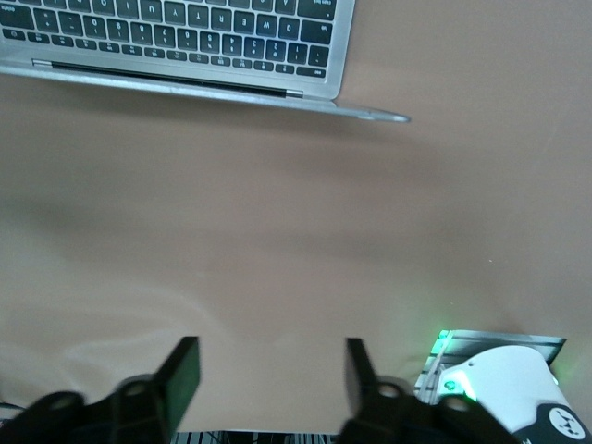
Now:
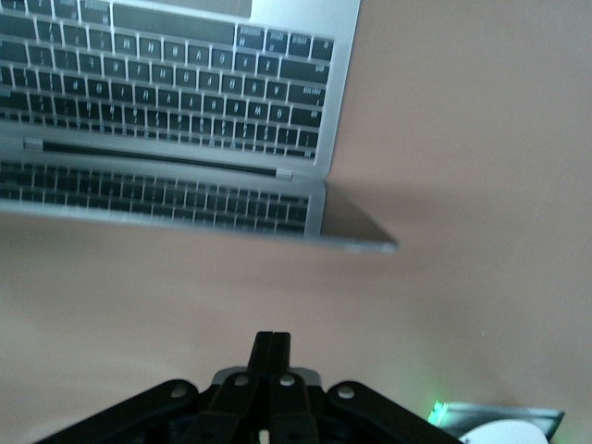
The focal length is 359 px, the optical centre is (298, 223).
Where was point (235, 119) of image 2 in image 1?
[243, 36]
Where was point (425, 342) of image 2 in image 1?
[433, 270]
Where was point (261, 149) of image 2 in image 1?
[271, 67]
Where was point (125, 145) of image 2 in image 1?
[133, 65]
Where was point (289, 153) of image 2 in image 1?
[299, 71]
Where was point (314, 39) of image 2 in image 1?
out of view
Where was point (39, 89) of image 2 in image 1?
[43, 5]
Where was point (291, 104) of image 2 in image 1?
[301, 18]
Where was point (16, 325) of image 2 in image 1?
[41, 251]
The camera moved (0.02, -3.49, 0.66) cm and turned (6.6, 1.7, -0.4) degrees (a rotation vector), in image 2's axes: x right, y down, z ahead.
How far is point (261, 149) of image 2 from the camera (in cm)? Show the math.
Same point in image 1: (271, 67)
Lens distortion: small
Without the rotation = (271, 67) rotated by (-6.6, -1.7, 0.4) degrees = (263, 113)
Shift in y = 113 - 149 = -36 px
Pixels from centre = 113 - 223 = -110 px
Depth = (focal length * move down - pixels from centre * move ahead) / shift = (359 * (-3.49) - (-110) * 0.66) / (-36) = (-1252.91 - (-72.6)) / (-36) = -1180.31 / (-36) = 32.8 cm
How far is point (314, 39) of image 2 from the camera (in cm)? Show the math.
Same point in image 1: out of view, so can't triangulate
Depth by eye ~ 29.0 cm
